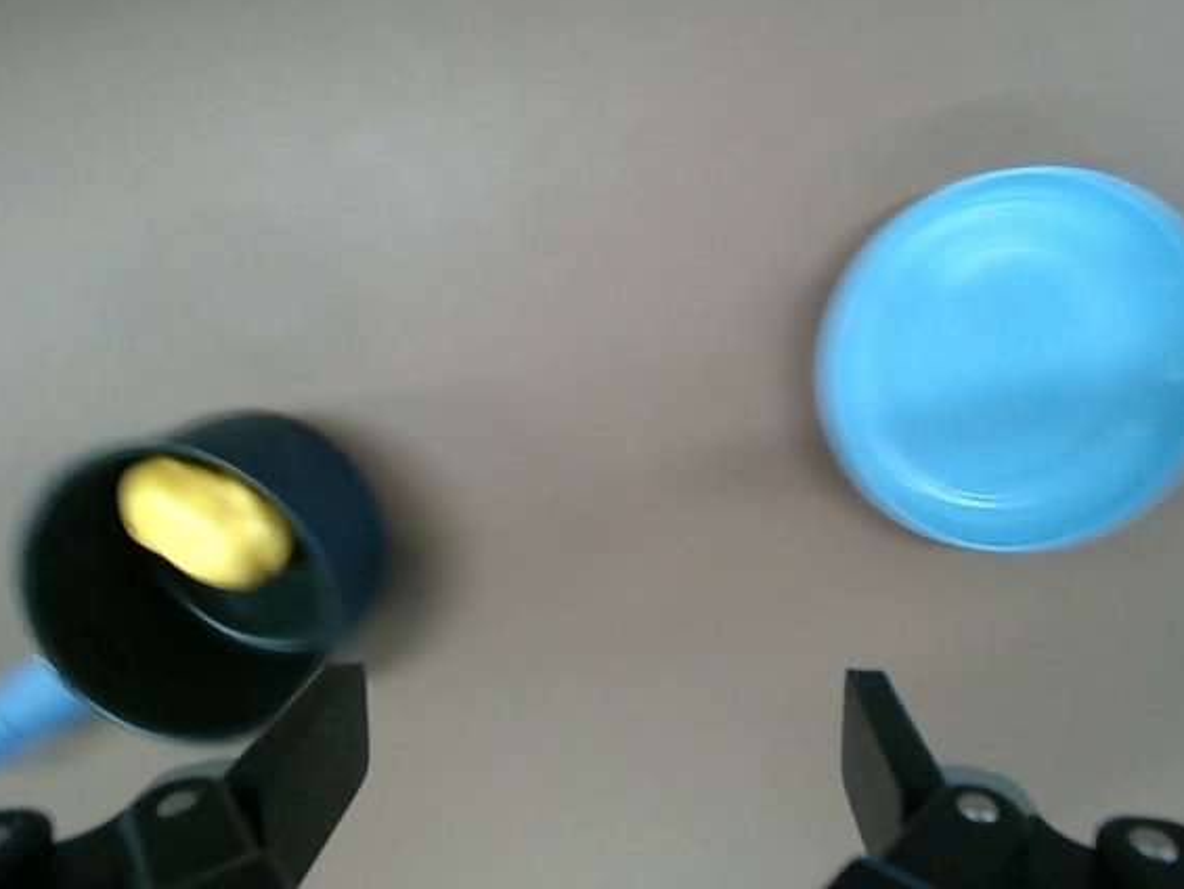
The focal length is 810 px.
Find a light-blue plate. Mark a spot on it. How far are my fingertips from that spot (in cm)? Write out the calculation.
Where the fingertips would meet: at (612, 684), depth ≈ 16.4 cm
Light-blue plate: at (1025, 374), depth ≈ 43.3 cm
Forward = object depth - fingertip depth = 43.3 - 16.4 = 26.9 cm
Right of the fingertips ≈ 20.4 cm
Down from the fingertips ≈ -6.8 cm
Straight-line distance = sqrt(forward^2 + right^2 + down^2) = sqrt(26.9^2 + 20.4^2 + (-6.8)^2) = 34.4 cm
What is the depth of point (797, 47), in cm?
41.0
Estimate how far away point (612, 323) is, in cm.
44.8
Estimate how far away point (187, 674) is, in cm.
45.4
